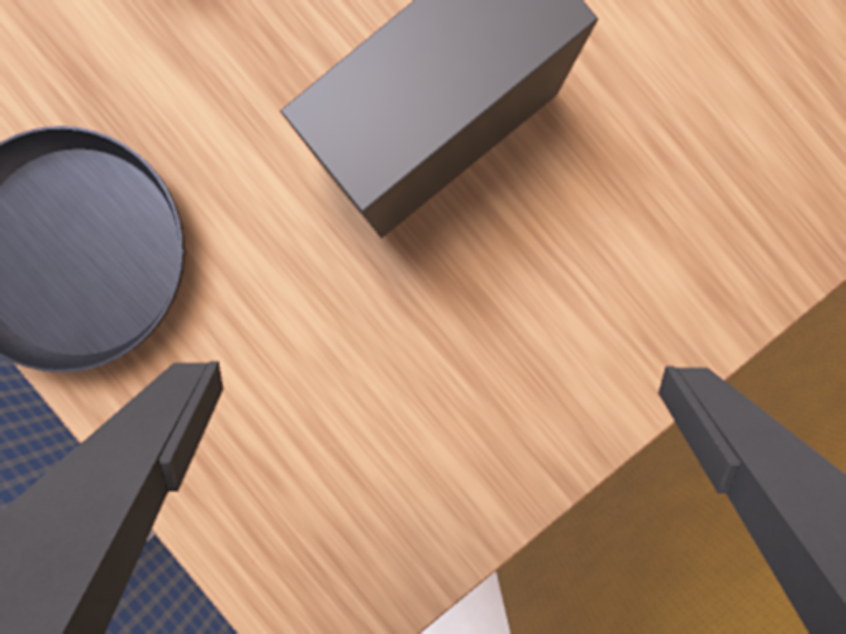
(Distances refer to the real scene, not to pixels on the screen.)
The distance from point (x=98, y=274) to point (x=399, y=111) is 20.8 centimetres.
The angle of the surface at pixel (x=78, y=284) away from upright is 90 degrees.
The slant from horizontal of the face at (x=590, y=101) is 0 degrees.
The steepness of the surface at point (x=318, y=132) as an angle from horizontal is 0 degrees.
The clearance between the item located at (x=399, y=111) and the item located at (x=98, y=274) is 8.0 centimetres.
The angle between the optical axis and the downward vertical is 1 degree.
